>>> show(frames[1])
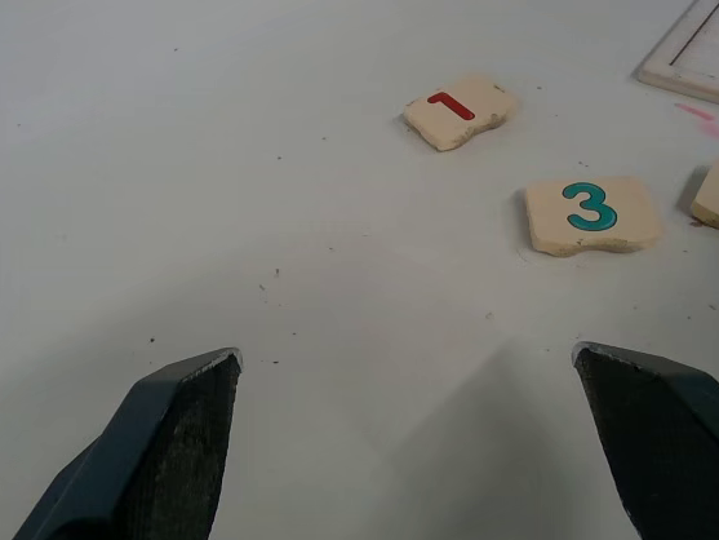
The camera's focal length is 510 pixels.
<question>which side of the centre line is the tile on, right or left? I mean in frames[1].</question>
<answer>right</answer>
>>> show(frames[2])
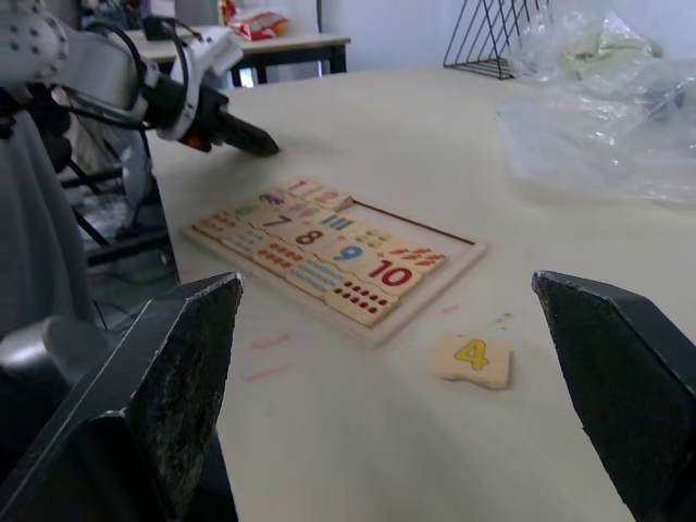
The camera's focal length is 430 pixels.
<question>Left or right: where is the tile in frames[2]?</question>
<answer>right</answer>
